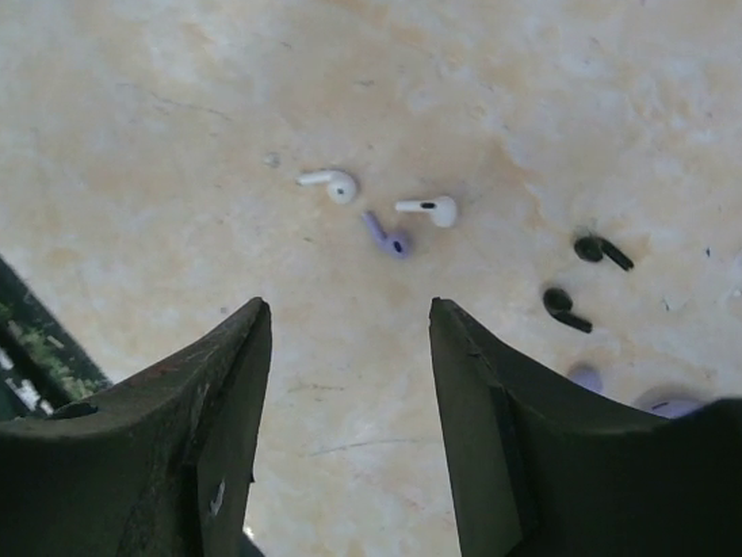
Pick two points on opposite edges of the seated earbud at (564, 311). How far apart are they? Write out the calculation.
True size ~ 2.8 cm
Endpoints: (547, 289), (579, 330)
Size in the image = sqrt((579 - 547)**2 + (330 - 289)**2) = 52 px
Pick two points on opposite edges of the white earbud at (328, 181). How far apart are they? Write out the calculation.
True size ~ 2.7 cm
Endpoints: (310, 172), (355, 195)
Size in the image = sqrt((355 - 310)**2 + (195 - 172)**2) = 51 px
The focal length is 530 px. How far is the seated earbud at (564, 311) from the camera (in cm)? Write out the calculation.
Distance = focal length * true size / size in the image = 530 * 2.8 / 52 = 28.5 cm
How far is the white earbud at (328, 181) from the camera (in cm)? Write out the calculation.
Distance = focal length * true size / size in the image = 530 * 2.7 / 51 = 28.1 cm
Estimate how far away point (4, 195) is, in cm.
31.3
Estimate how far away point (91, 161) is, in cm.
30.4
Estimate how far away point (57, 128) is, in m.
0.30
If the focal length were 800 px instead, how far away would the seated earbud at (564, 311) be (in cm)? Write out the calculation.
Distance = focal length * true size / size in the image = 800 * 2.8 / 52 = 43.1 cm
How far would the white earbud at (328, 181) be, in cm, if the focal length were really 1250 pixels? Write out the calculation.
Distance = focal length * true size / size in the image = 1250 * 2.7 / 51 = 66.2 cm
